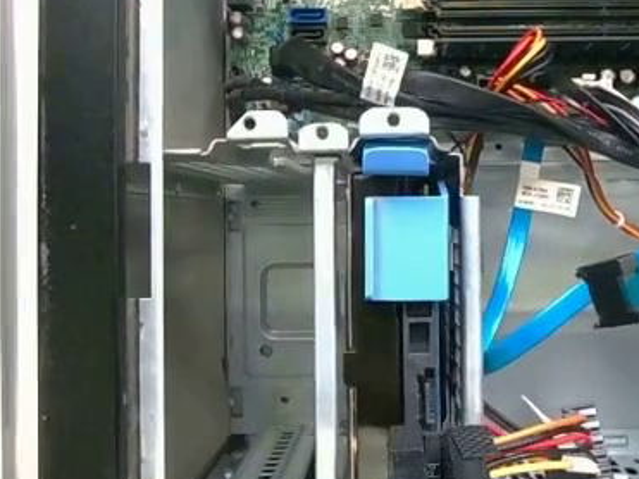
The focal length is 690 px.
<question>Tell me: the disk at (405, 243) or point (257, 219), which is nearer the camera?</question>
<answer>The disk at (405, 243).</answer>
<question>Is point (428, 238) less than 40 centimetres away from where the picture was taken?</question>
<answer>Yes.</answer>
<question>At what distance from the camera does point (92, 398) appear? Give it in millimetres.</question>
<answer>Roughly 163 millimetres.</answer>
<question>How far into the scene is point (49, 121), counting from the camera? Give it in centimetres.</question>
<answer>Roughly 16.1 centimetres.</answer>
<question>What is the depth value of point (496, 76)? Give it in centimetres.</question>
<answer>Roughly 24.1 centimetres.</answer>
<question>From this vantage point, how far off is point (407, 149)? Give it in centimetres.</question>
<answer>Roughly 16.6 centimetres.</answer>
